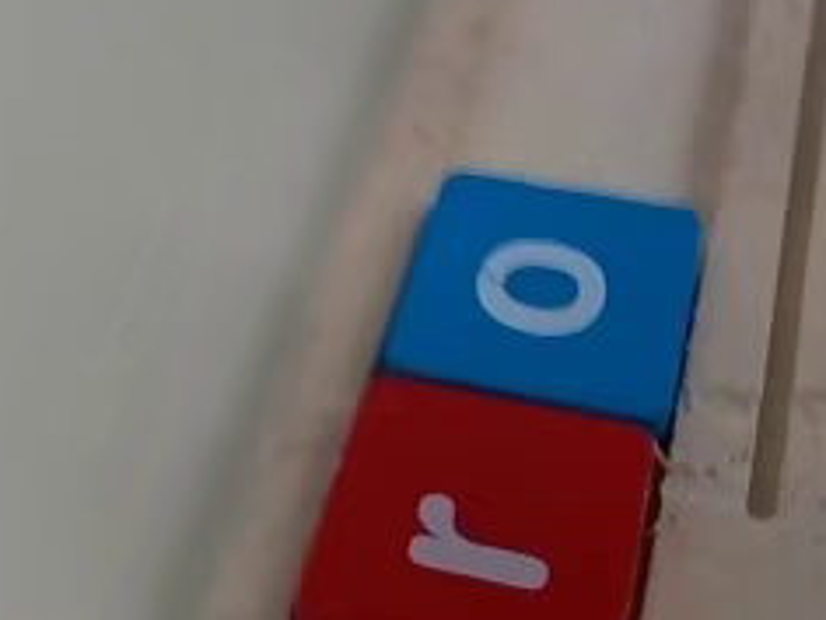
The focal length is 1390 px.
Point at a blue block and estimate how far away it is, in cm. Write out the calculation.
Location: (547, 292)
Endpoints: (415, 261), (691, 325)
Apparent size = √((691 - 415)² + (325 - 261)²) = 283 px
Real size ≈ 3.1 cm
Distance from the camera = focal length · real size / apparent size = 1390 · 3.1 / 283 = 15.2 cm
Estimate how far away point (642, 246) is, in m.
0.153
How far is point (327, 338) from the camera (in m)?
0.161
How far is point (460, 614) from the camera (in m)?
0.132
